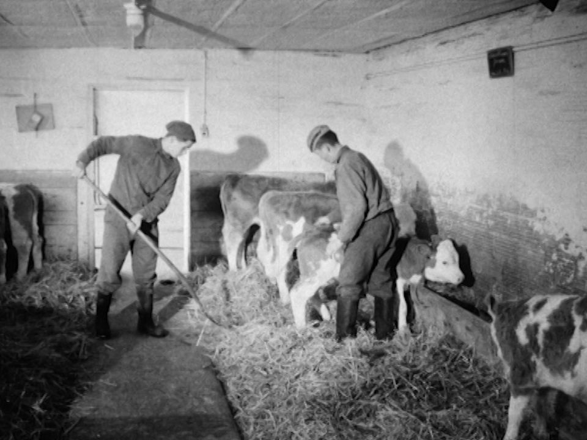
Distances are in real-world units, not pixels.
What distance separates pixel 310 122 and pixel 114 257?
4173 mm

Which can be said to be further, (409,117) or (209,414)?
(409,117)

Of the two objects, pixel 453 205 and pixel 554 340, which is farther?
pixel 453 205

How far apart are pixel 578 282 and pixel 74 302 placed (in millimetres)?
5309

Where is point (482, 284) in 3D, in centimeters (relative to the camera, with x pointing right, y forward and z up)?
(204, 634, -70)

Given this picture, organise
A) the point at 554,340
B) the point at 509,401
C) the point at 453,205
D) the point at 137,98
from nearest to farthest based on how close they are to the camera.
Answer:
the point at 554,340 < the point at 509,401 < the point at 453,205 < the point at 137,98

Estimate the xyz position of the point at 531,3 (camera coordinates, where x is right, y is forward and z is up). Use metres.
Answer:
(2.15, 5.29, 1.95)

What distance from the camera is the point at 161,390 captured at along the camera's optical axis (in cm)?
479

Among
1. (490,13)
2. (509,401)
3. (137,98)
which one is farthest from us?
(137,98)

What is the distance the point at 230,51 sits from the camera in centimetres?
859

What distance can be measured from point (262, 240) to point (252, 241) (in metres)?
0.82

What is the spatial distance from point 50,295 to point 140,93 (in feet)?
10.8

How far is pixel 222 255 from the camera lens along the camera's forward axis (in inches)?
348

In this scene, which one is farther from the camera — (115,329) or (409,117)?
(409,117)

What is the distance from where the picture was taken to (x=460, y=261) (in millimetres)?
6676

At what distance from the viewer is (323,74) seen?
888cm

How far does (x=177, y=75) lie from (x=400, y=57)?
3.20m

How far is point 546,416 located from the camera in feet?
13.5

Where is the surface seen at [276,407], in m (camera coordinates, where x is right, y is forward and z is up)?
(-0.14, 4.55, -1.45)

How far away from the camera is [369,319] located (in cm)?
638

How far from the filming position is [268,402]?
183 inches

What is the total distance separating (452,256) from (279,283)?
7.08 feet

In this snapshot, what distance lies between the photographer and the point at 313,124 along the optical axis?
8930 millimetres
